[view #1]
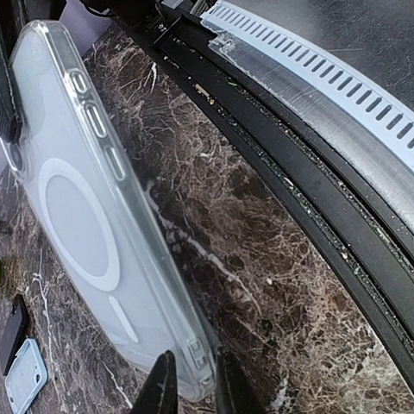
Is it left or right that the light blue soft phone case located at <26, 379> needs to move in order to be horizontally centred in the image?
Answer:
Right.
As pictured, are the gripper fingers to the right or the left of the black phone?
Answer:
Right.
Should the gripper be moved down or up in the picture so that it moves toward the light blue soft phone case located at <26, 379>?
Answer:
Down.
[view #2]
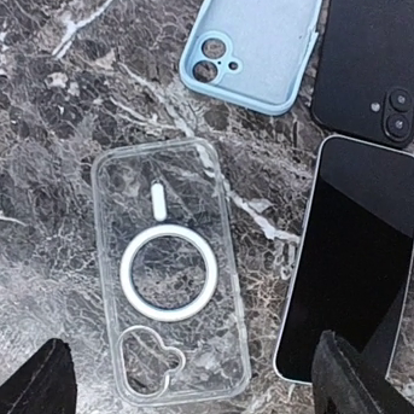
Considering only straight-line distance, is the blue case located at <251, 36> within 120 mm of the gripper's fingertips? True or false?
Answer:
False.
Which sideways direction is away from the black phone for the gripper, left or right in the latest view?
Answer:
Left.
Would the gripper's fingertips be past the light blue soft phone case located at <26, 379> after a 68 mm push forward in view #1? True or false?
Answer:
False.
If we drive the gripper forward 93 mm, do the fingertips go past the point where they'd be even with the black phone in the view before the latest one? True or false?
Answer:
False.
